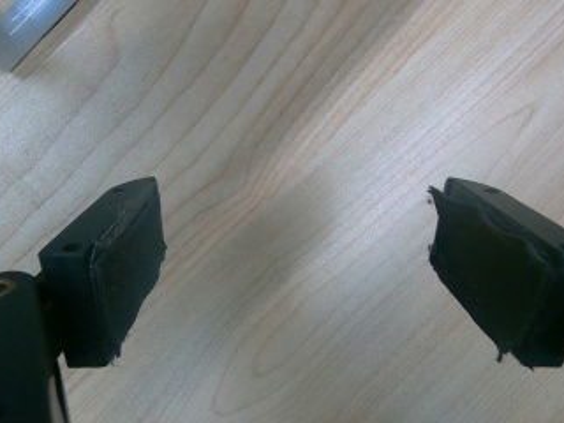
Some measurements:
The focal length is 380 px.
1. Give me the range from the camera to the surface at column 349, row 192. [inches] Return JSON.
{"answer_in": 5.8}
2. Give me the range from the camera to the surface at column 383, row 66. [inches] Return JSON.
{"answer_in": 5.8}
3. Give me the range from the camera to the surface at column 533, row 244. [inches] Return JSON.
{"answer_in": 2.9}
4. Give me the range from the camera to the surface at column 247, row 300. [inches] Return JSON.
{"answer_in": 5.7}
5. Give me the range from the camera to the surface at column 39, row 365. [inches] Return JSON.
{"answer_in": 2.0}
6. Give me the range from the camera to the surface at column 74, row 214. [inches] Return JSON.
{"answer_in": 5.3}
7. Where along the depth axis is the surface at column 339, row 300, counting from the camera? [inches] Return JSON.
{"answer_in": 5.9}
8. What's the spatial distance between the surface at column 383, row 66 and the surface at column 339, row 300? [inches] Return JSON.
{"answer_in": 3.6}
